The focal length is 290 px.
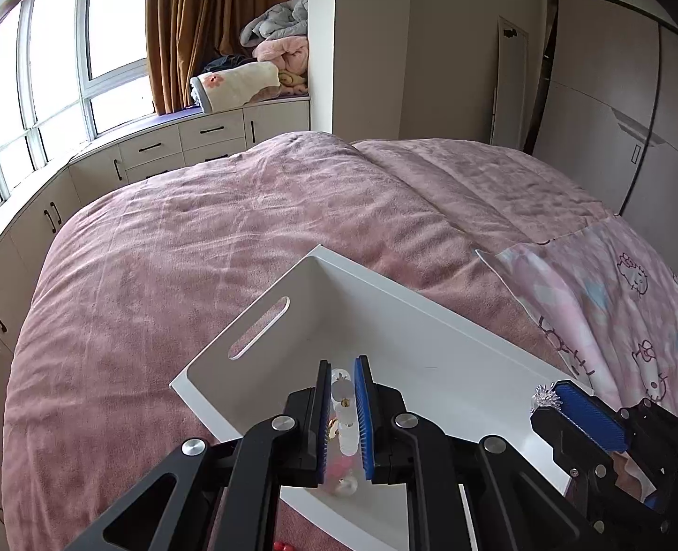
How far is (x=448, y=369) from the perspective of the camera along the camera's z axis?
243mm

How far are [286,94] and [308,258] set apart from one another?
5.040ft

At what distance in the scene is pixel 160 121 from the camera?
1.224m

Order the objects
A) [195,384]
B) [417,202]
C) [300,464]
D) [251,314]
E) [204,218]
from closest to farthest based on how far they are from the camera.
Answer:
[300,464]
[195,384]
[251,314]
[417,202]
[204,218]

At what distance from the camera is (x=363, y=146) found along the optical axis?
2.613ft

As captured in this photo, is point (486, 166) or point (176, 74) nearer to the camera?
point (486, 166)

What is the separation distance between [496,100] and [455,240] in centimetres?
184.3

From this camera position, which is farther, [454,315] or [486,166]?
[486,166]

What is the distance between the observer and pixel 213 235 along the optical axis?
1.474ft

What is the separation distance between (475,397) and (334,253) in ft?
0.648

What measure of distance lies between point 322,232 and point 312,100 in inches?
52.17

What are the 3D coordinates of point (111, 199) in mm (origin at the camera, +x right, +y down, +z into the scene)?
(-560, -201, 531)

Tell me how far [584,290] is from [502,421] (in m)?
0.351

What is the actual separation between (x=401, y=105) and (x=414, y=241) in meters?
1.266

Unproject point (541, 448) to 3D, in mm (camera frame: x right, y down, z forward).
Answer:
(205, 167, 195)

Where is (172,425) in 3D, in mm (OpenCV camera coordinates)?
(-171, 150, 230)

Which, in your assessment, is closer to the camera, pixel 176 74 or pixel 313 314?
pixel 313 314

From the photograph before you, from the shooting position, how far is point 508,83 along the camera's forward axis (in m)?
1.427

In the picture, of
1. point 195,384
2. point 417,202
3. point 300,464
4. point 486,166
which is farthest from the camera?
point 486,166

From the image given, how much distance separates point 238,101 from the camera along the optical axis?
1.245 m

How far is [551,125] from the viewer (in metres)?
1.589

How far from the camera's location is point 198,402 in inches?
6.89

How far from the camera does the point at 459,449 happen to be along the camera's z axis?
0.068m
